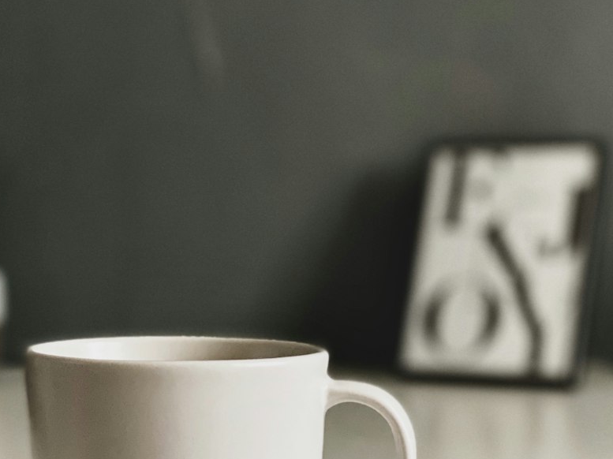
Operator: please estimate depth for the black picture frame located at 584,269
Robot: ~1.20m
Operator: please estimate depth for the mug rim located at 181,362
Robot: ~0.49m
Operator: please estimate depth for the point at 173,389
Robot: ~0.49m
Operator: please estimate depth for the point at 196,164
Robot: ~1.32m
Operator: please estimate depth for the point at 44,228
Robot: ~1.33m
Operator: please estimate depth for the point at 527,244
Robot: ~1.22m
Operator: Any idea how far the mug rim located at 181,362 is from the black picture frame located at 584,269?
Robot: ~0.76m
